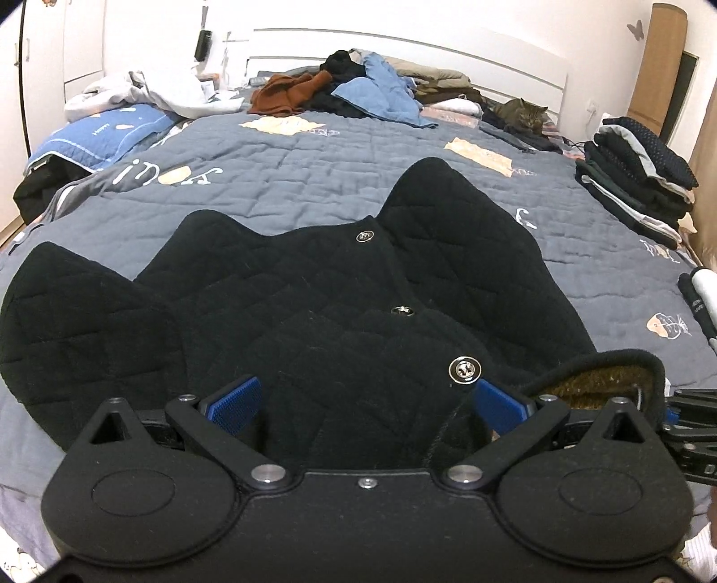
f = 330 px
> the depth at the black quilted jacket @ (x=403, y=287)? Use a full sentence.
The camera's distance to the black quilted jacket @ (x=403, y=287) comes out to 11.5 inches.
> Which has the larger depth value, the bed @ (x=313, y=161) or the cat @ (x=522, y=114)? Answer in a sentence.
Seen from the camera, of the bed @ (x=313, y=161) and the cat @ (x=522, y=114) the further one is the cat.
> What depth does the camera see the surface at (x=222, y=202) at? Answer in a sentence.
In camera coordinates, the surface at (x=222, y=202) has a depth of 16.7 inches.
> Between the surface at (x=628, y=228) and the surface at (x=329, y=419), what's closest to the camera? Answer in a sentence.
In this photo, of the surface at (x=628, y=228) and the surface at (x=329, y=419), the one closer to the camera is the surface at (x=329, y=419).
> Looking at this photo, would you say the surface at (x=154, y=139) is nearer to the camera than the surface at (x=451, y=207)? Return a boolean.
False
